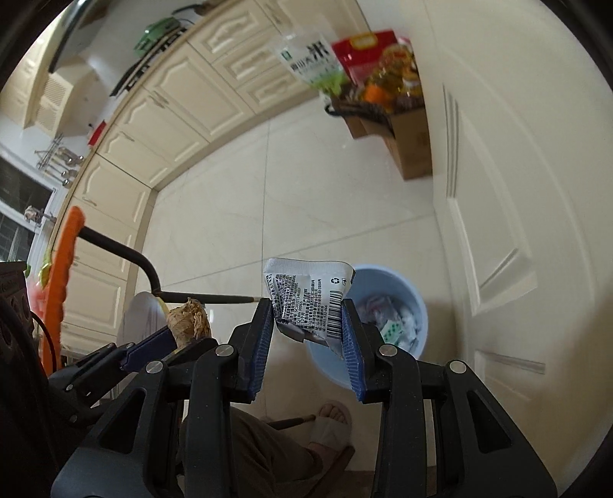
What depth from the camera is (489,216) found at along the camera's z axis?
22.0 centimetres

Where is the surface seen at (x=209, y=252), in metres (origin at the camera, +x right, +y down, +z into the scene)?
(-0.459, 0.025, 1.085)

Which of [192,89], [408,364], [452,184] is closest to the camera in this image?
[408,364]

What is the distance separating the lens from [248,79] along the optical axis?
1.001 metres

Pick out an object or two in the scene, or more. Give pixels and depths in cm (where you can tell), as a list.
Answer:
- brown ball [190, 318]
- silver printed wrapper [308, 297]: 11.5 cm

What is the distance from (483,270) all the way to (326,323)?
308 mm

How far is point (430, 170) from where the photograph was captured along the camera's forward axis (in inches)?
26.57

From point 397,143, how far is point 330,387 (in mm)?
733

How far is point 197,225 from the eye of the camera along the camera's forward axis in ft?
4.026

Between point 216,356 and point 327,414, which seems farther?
point 327,414

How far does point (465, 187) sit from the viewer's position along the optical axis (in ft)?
0.965

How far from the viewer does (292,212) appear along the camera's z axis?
0.926 m

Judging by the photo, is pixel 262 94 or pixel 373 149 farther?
pixel 262 94

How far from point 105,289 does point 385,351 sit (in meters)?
1.776

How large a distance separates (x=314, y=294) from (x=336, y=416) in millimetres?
639

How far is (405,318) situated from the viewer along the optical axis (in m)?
0.551

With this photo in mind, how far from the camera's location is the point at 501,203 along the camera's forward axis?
0.175 metres

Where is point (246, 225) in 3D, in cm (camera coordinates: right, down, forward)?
(-25.6, -9.5, 102.3)
